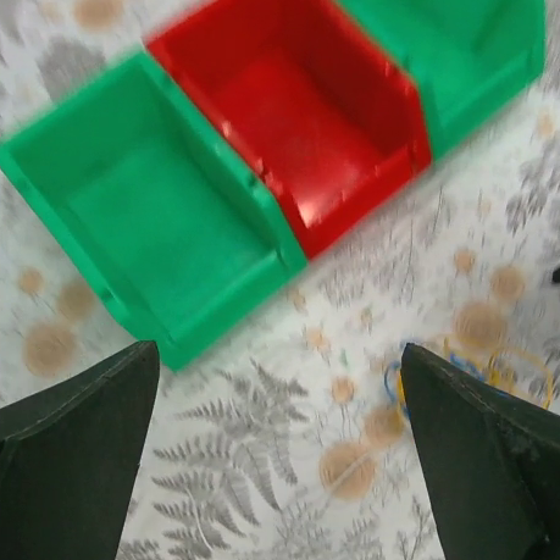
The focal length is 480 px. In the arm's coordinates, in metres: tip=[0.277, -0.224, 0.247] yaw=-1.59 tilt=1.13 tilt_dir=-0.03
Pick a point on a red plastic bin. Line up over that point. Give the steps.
Red plastic bin: at (287, 76)
Going straight down, the gripper lands at: (274, 393)
Error right in the image ≈ 0.006 m
Error up in the image ≈ 0.264 m
Image right, in the arm's axes = (cos(yaw), sin(yaw)) = (cos(-1.59), sin(-1.59)) = (-0.019, -1.000)
Image up, in the arm's axes = (-sin(yaw), cos(yaw)) = (1.000, -0.019)
Move = error right × image right + error up × image up = 0.006 × (-0.019, -1.000) + 0.264 × (1.000, -0.019) = (0.264, -0.011) m
Target = tip + move = (0.277, -0.224) + (0.264, -0.011) = (0.541, -0.235) m
Distance to move = √(0.264² + (-0.011)²) = 0.264 m
Lined up before moving (within 0.02 m)? 0.264 ≥ 0.02, so no
